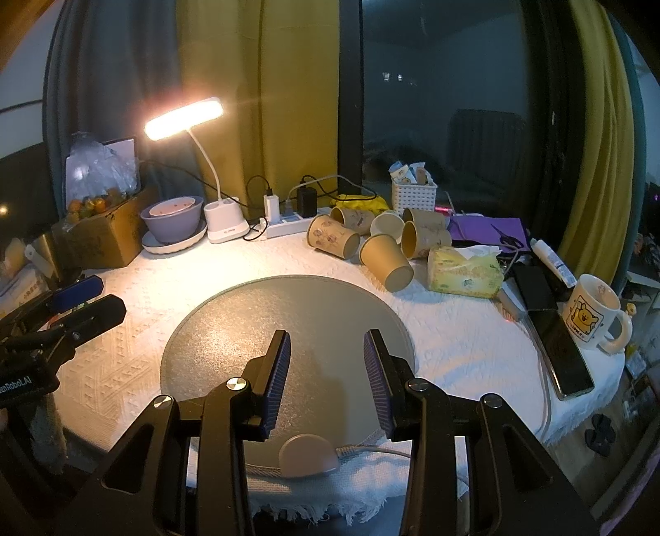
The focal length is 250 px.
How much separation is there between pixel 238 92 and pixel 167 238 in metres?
0.368

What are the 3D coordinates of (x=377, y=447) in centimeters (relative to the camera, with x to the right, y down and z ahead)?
(4.6, 16.0, 18.3)

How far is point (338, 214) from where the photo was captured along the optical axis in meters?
0.539

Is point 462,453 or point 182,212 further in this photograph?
point 182,212

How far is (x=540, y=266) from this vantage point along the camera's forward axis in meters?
0.366

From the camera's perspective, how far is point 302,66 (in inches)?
16.45

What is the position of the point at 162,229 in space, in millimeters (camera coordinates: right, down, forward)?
(-370, -90, 483)

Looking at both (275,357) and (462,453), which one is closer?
(275,357)

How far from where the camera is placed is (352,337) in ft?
1.004

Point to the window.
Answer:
(446, 103)

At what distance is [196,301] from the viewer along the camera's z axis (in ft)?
1.212

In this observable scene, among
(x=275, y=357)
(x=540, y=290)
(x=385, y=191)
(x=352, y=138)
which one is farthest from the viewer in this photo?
(x=385, y=191)

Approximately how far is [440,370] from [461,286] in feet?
0.498

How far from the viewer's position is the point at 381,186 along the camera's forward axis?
701 mm

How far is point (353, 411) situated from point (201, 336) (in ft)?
0.721

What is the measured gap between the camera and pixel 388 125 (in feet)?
1.989

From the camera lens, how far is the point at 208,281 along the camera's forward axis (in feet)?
1.372

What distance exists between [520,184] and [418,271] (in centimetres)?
86.3
